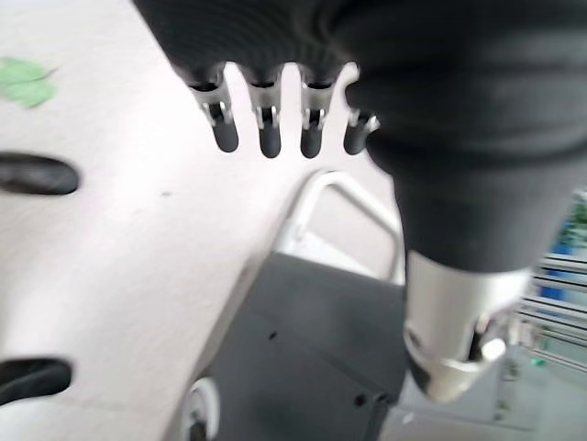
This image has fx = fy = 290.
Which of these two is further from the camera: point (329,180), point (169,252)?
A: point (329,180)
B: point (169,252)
A
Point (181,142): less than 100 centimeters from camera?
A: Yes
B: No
A
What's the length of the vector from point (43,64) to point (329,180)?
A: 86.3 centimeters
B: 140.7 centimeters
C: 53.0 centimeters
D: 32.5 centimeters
C
